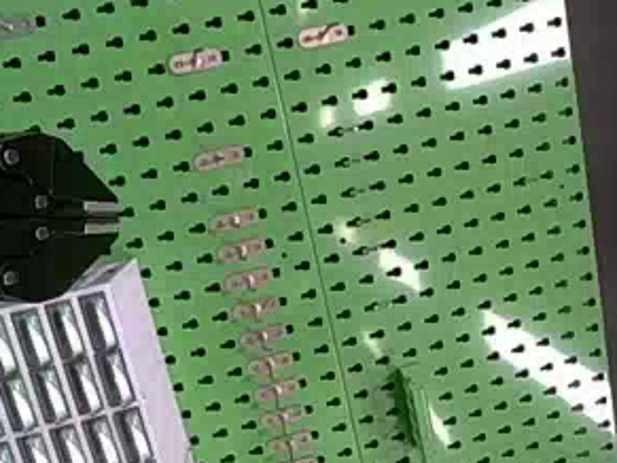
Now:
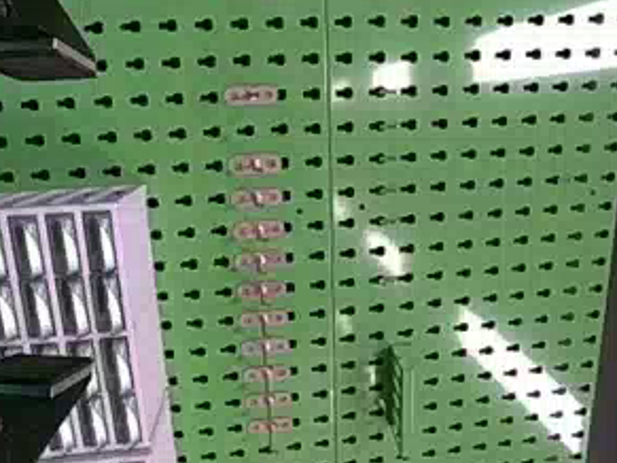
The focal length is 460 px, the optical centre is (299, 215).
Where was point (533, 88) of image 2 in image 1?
[482, 100]
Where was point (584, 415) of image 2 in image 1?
[604, 403]
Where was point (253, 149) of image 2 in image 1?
[230, 207]
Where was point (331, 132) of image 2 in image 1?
[300, 177]
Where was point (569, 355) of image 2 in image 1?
[575, 346]
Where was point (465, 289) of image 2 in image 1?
[458, 301]
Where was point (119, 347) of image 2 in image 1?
[133, 418]
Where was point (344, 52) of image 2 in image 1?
[298, 102]
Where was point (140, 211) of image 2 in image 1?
[135, 283]
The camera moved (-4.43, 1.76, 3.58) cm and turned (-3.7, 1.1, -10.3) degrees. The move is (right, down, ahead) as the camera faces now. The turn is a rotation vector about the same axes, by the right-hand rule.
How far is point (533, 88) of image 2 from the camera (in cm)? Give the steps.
Same point in image 1: (482, 100)
Lens distortion: small
With the camera's turn undone = (482, 100) rotated by (3.7, -1.1, 10.3) degrees = (495, 103)
Disparity in x = 495 − 533 = -38 px
Pixels from centre = 495 − 299 = 196 px
Depth = (focal length × move right − pixels from centre × move ahead) / disparity = (460 × (-4.43) − 196 × 3.58) / (-38) = (-2037.8 − 701.68) / (-38) = -2739.48 / (-38) = 72.1 cm
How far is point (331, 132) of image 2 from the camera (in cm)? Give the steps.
Same point in image 1: (300, 177)
Lens distortion: small
With the camera's turn undone = (300, 177) rotated by (3.7, -1.1, 10.3) degrees = (301, 147)
Disparity in x = 301 − 331 = -30 px
Pixels from centre = 301 − 299 = 2 px
Depth = (focal length × move right − pixels from centre × move ahead) / disparity = (460 × (-4.43) − 2 × 3.58) / (-30) = (-2037.8 − 7.16) / (-30) = -2044.96 / (-30) = 68.2 cm
